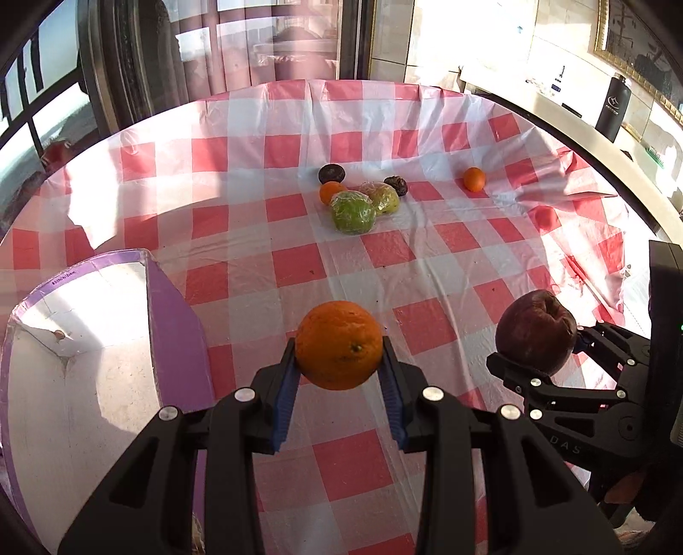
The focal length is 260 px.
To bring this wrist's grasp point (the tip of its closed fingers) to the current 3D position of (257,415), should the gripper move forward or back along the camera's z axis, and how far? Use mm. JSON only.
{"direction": "back", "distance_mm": 59}

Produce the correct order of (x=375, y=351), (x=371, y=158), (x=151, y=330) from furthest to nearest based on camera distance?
(x=371, y=158)
(x=151, y=330)
(x=375, y=351)

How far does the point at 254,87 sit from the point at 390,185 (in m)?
0.251

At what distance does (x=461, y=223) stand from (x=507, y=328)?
253mm

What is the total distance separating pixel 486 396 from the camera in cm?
21.8

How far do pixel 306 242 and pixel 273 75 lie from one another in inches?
18.93

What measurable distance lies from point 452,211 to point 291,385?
1.253ft

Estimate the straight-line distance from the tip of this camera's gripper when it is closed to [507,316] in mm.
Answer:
123

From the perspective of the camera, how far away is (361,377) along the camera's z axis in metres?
0.099

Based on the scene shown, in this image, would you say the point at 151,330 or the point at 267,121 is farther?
the point at 267,121

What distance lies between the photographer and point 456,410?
67mm

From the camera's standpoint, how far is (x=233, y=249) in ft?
1.032

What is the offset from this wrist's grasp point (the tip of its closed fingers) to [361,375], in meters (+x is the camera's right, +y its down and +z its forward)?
(0.009, 0.002, -0.032)

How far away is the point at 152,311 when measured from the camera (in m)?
0.131

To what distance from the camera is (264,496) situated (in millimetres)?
160

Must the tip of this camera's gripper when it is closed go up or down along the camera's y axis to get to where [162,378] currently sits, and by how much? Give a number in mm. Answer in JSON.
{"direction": "down", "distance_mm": 19}

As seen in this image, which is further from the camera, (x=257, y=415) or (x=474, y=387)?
(x=474, y=387)

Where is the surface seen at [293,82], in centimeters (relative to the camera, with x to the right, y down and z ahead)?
(-6.6, -27.8, 28.6)

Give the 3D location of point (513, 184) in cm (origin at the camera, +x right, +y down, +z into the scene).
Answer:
(31.4, -17.7, 38.0)

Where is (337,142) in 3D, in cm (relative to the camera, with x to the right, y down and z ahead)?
(-0.4, -22.3, 38.2)

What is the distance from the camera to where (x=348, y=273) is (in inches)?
11.80

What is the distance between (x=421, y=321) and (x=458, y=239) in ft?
0.500

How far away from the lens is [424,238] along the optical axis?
0.342 meters

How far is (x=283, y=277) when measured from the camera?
0.962ft

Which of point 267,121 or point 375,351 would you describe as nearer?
point 375,351

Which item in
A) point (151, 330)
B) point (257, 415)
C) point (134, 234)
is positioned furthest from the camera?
point (134, 234)
